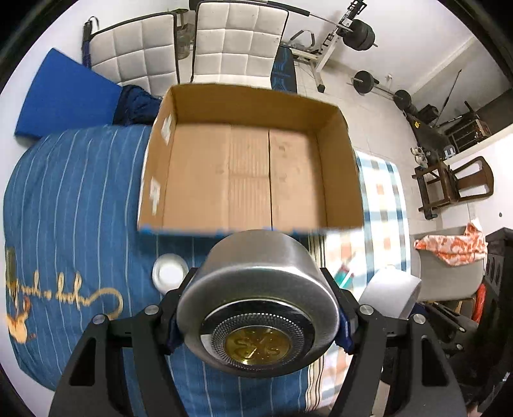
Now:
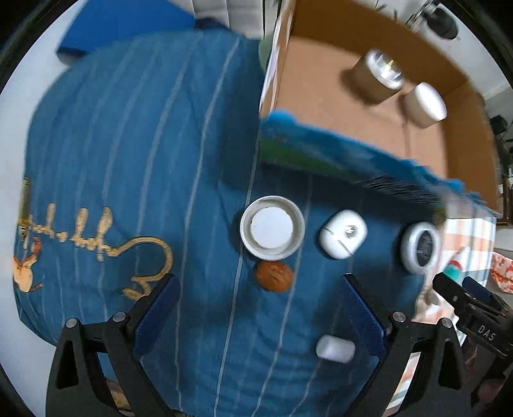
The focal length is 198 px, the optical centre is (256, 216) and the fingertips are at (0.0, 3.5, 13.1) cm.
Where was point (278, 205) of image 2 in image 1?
[172, 262]
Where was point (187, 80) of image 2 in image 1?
[111, 176]
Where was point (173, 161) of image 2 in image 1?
[111, 239]
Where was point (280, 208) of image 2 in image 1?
[173, 265]
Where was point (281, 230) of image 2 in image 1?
[176, 277]
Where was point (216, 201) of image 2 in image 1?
[140, 263]
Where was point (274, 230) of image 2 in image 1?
[173, 278]
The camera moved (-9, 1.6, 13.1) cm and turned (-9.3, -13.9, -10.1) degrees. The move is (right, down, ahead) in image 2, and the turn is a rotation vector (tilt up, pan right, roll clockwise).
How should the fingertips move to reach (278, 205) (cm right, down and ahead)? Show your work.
Match in image 1: (172, 262)
Lens distortion: too large to triangulate
Depth by eye ~ 20.3 cm
Right of the camera = (x - centre x) * depth / focal length = (278 - 256) * 20.3 / 198 = 2.3 cm
Down from the camera = (y - centre y) * depth / focal length = (205 - 216) * 20.3 / 198 = -1.1 cm
From the fingertips = (right, down, depth) - fingertips = (2.3, -1.1, 20.3) - (0.0, 3.5, 13.1) = (2.3, -4.6, 7.2) cm
Between the fingers? no
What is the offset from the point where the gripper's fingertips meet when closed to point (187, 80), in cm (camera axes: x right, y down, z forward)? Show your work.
Match in image 1: (111, 176)
Lens distortion: too large to triangulate
Depth by eye ~ 21.6 cm
Right of the camera ~ -9.8 cm
Down from the camera ~ -19.0 cm
From the fingertips = (right, down, depth) - fingertips = (-9.8, -19.0, 21.6) - (0.0, 3.5, 13.1) = (-9.8, -22.5, 8.5) cm
Between the fingers? no
